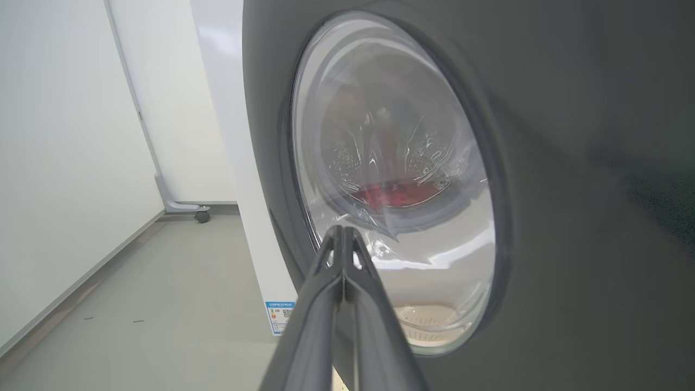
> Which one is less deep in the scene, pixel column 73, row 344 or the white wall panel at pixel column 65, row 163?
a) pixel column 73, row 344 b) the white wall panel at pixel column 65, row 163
a
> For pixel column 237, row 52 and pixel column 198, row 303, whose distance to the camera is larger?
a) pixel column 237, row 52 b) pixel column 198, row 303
b
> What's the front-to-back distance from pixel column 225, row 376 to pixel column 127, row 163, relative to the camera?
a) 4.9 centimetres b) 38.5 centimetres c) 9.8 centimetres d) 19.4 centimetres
b
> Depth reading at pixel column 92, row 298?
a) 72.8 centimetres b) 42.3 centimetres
a
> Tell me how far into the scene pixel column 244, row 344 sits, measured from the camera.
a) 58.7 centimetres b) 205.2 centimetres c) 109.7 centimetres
a
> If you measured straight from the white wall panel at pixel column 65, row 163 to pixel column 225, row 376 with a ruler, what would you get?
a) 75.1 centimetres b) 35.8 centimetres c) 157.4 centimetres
a
